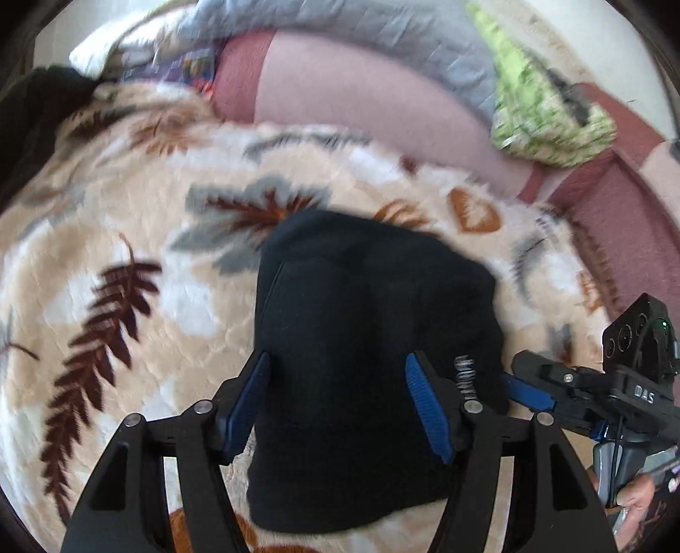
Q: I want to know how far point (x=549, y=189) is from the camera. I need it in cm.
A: Approximately 50.6 centimeters.
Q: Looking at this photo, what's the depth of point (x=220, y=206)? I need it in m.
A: Approximately 0.214 meters.
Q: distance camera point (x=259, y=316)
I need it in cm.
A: Approximately 12.8 centimeters.
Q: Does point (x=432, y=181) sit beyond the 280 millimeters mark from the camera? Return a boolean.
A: True
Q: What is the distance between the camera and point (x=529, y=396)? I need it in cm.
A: Approximately 14.1 centimeters.
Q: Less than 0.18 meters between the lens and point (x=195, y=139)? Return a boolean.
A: False
